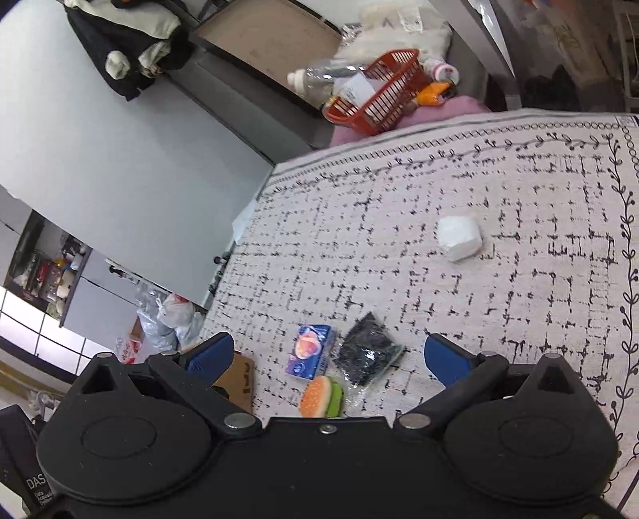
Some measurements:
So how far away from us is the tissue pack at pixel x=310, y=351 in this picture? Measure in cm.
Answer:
The tissue pack at pixel x=310, y=351 lies at roughly 34.6 centimeters from the camera.
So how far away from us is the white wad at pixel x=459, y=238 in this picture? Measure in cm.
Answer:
The white wad at pixel x=459, y=238 lies at roughly 26.6 centimeters from the camera.
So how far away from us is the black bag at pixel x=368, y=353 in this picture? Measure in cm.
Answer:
The black bag at pixel x=368, y=353 lies at roughly 29.2 centimeters from the camera.
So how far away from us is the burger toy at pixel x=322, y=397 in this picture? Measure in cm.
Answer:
The burger toy at pixel x=322, y=397 lies at roughly 28.3 centimeters from the camera.
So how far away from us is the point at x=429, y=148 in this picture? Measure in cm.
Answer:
The point at x=429, y=148 lies at roughly 38.5 centimeters from the camera.
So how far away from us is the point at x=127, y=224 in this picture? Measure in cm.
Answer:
The point at x=127, y=224 lies at roughly 117.5 centimeters from the camera.
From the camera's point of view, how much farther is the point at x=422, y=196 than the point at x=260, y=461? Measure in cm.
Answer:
The point at x=422, y=196 is farther from the camera than the point at x=260, y=461 by 31.8 centimeters.
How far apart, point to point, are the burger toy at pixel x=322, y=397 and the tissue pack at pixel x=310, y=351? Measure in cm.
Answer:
The straight-line distance between the burger toy at pixel x=322, y=397 and the tissue pack at pixel x=310, y=351 is 7.2 centimeters.
